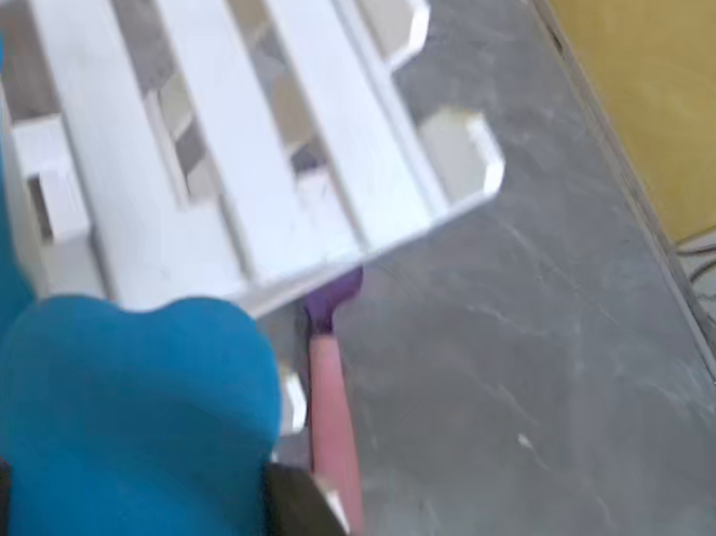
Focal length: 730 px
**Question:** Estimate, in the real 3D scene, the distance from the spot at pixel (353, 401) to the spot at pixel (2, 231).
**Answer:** Approximately 0.391 m

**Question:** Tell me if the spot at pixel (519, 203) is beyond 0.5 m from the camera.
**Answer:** Yes

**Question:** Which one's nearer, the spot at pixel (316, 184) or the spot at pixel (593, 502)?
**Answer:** The spot at pixel (316, 184)

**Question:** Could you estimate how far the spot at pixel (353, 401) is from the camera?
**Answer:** Approximately 0.494 m

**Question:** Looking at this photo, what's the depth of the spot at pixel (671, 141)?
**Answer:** Approximately 0.727 m

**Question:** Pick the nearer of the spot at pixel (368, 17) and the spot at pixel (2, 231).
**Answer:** The spot at pixel (2, 231)

